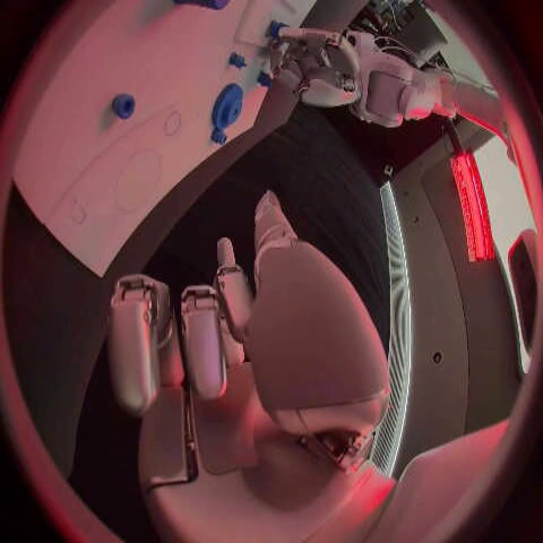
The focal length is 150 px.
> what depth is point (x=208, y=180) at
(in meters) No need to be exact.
The estimated depth of point (x=208, y=180) from the camera is 0.31 meters.
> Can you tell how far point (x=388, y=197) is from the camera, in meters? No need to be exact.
Point (x=388, y=197) sits 1.84 meters from the camera.
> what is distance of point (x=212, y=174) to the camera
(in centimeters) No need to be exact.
Point (x=212, y=174) is at a depth of 31 centimeters.
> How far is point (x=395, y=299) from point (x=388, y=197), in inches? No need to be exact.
The straight-line distance between point (x=395, y=299) and point (x=388, y=197) is 60 inches.
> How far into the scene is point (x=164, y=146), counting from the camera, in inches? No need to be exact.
Point (x=164, y=146) is at a depth of 5 inches.
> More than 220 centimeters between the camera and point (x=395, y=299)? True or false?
false
